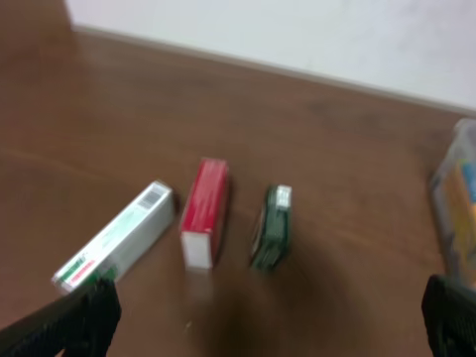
- Relative to the red box @ (204, 211), is the gripper on the left side? Reply YES or NO.
- NO
- If we want the gripper closer to the white box @ (132, 232), do we nudge it right or left?
- left
- If the gripper moves 90 millimetres straight forward, do its fingertips undershoot the position level with the red box @ (204, 211)? Reply YES or NO.
- YES
